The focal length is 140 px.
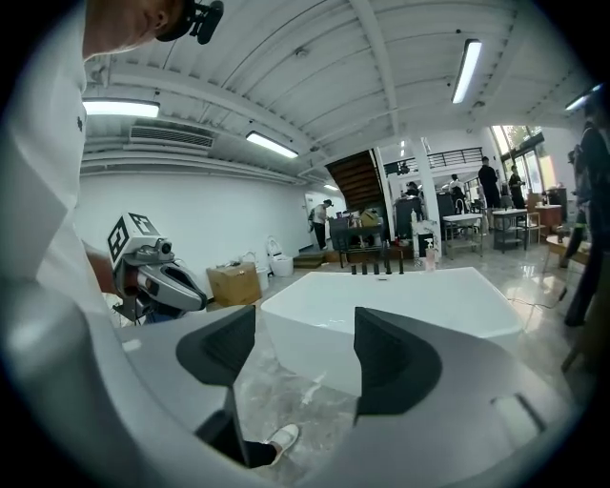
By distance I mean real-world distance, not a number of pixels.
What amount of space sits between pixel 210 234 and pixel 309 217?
10.132 feet

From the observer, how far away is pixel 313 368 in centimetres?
76.2

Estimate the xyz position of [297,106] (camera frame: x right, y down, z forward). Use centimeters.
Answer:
(-10.2, -202.4, 172.8)

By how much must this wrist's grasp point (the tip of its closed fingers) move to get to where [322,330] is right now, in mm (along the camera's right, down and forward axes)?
(100, 417, 556)

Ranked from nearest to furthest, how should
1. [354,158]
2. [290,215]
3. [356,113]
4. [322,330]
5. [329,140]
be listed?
[322,330] → [356,113] → [329,140] → [354,158] → [290,215]

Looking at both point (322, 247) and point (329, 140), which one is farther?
point (322, 247)

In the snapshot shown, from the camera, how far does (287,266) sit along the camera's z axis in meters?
3.415

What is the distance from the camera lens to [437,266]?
2030 millimetres

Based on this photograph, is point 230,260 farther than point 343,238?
No

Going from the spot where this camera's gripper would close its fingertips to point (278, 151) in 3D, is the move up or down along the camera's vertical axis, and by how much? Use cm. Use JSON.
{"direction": "up", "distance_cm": 166.0}

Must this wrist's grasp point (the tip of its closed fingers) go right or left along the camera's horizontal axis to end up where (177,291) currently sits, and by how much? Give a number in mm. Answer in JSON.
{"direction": "left", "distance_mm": 157}

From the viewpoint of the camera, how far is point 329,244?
4499 mm

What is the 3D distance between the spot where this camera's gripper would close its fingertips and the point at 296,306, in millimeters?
1168

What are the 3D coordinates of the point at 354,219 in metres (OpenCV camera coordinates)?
(1.196, -0.466, 3.350)

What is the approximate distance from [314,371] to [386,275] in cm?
89.9

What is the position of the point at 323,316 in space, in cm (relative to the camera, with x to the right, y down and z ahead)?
(18.8, 77.3, 131.3)

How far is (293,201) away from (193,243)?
10.542ft

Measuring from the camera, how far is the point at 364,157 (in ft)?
11.302

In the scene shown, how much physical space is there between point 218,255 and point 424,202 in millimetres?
4458

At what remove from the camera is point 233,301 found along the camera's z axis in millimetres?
1929

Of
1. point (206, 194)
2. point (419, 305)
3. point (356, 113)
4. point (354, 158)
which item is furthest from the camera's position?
point (354, 158)

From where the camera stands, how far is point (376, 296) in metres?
1.089

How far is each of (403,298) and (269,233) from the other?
10.842 feet

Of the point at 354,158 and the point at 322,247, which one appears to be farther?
the point at 322,247

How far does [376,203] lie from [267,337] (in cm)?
417.8

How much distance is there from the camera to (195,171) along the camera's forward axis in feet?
7.137

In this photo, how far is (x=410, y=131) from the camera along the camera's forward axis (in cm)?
222.6
